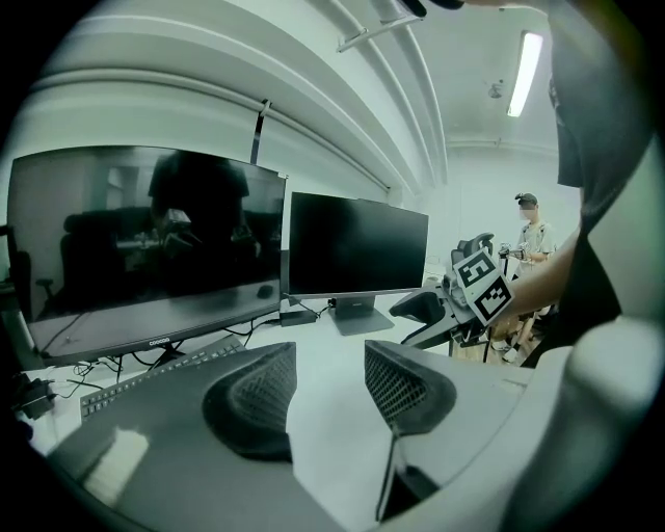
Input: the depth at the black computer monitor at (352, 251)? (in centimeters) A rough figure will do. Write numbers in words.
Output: fifty centimetres
